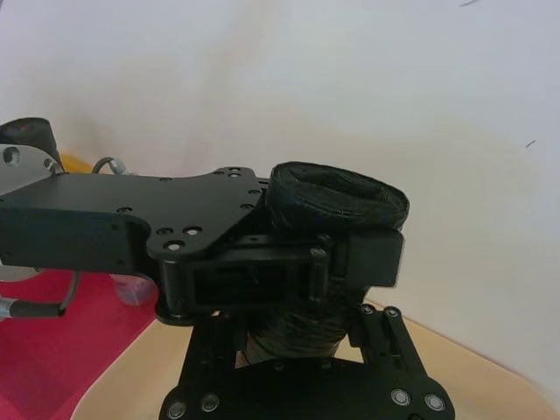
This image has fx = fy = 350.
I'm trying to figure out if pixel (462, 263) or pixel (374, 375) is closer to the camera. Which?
Pixel (374, 375)

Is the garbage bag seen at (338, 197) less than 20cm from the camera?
Yes

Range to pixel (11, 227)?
11.3cm

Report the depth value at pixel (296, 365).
11.2cm

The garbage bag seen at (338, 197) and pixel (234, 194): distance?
4.0cm

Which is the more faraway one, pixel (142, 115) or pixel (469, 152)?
Pixel (142, 115)

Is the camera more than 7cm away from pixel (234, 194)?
Yes

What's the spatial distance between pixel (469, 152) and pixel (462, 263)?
9.6cm

